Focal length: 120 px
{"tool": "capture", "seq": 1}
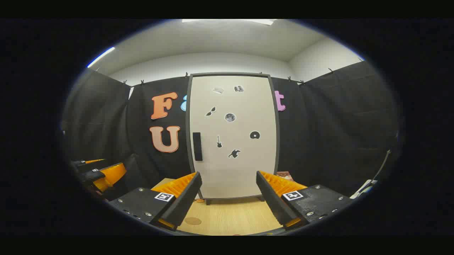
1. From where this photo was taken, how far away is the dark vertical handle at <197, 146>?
47.1 cm
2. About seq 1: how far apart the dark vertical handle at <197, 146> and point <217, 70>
132.1 cm
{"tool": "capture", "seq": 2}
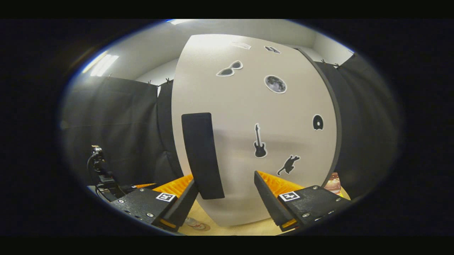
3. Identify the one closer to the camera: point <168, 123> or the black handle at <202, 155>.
the black handle at <202, 155>
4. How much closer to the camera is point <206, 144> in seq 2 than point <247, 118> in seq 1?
39.2 cm
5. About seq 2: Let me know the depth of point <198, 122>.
10.6 cm
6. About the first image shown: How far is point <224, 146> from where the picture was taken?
48.7 cm
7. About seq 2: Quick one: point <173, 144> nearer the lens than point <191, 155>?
no
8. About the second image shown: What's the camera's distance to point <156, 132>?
57.1 cm
